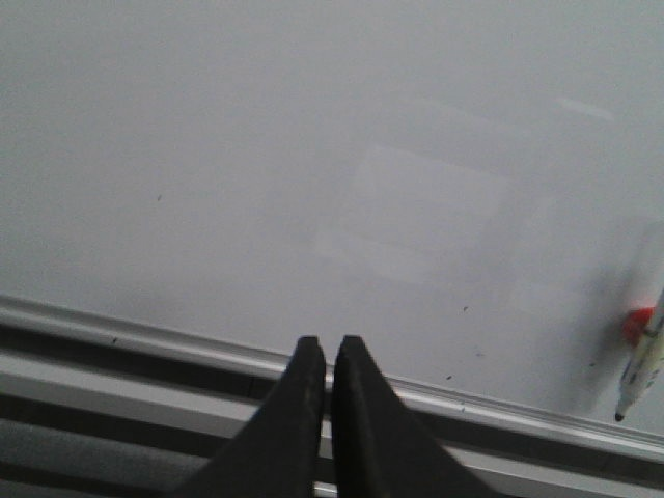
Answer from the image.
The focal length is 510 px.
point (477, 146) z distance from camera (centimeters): 25.6
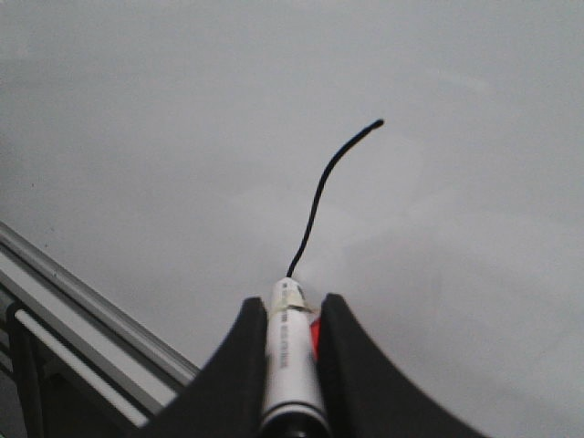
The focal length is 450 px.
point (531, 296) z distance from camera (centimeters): 15.8
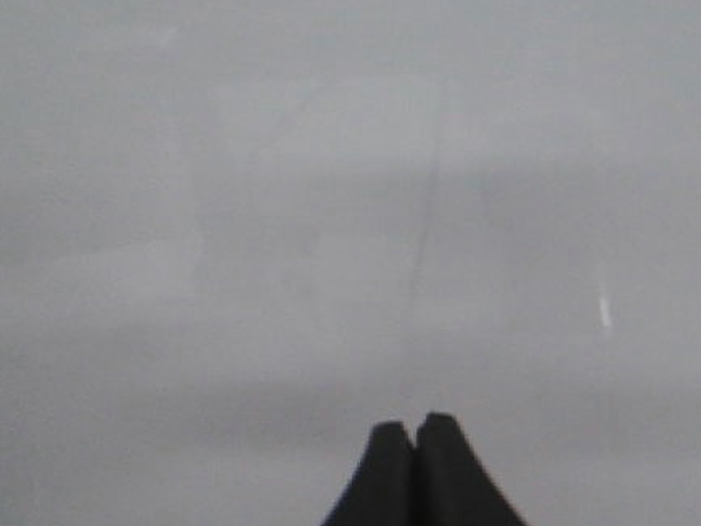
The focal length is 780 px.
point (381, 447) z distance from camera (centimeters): 10.5
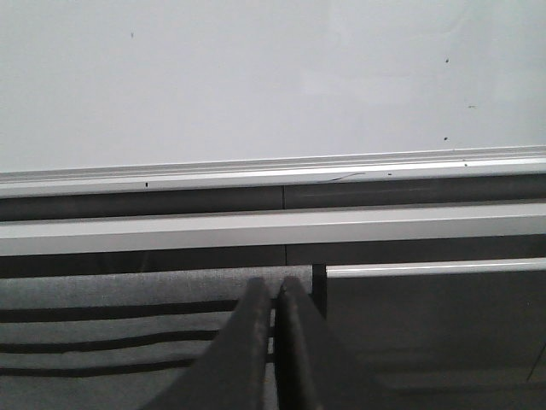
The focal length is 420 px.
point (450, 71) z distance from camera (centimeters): 25.2
